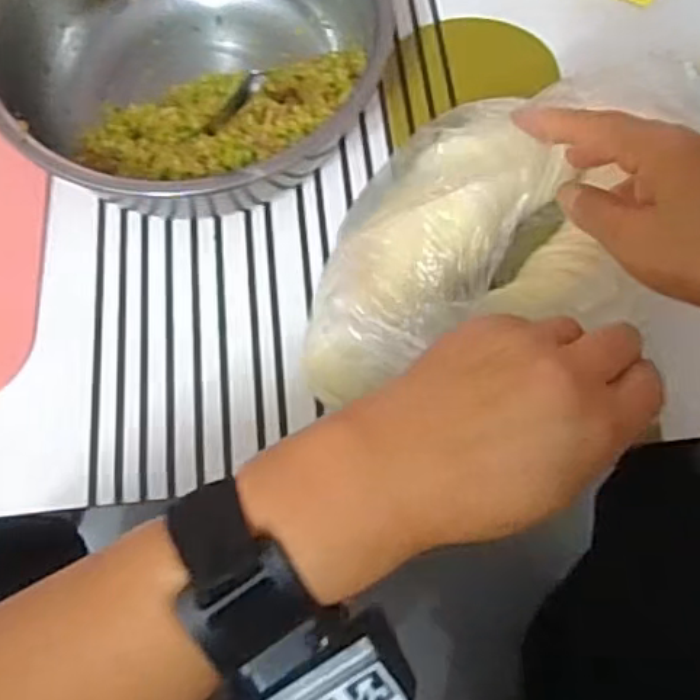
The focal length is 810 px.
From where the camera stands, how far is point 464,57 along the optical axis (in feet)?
1.663

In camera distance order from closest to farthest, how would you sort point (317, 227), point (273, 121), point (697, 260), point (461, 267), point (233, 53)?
point (697, 260), point (461, 267), point (273, 121), point (317, 227), point (233, 53)

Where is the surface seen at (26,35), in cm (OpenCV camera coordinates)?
(-18.8, -18.4, 44.8)

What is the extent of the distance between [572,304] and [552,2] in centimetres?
24.1

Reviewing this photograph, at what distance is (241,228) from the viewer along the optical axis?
1.537 feet

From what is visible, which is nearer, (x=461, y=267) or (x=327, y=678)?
(x=327, y=678)

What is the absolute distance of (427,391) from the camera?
278mm

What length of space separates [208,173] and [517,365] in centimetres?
21.3

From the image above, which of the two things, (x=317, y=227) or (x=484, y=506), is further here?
(x=317, y=227)

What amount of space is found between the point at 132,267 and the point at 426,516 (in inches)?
10.36

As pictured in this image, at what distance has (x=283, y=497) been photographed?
26.4cm

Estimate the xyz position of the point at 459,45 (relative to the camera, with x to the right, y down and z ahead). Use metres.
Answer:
(0.073, -0.202, 0.512)

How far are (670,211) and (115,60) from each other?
0.356m

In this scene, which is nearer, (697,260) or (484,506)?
(484,506)

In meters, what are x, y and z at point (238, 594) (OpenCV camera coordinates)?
(-0.034, 0.073, 0.256)

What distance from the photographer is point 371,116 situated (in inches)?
19.32

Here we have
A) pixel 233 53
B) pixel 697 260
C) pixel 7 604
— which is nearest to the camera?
pixel 7 604

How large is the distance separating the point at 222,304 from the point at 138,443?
3.46 inches

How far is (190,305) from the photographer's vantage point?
455 mm

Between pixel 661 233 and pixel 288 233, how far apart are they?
0.742 feet

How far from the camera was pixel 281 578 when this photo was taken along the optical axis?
0.259 meters

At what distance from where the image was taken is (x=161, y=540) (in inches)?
10.45

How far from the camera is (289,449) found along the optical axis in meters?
0.274
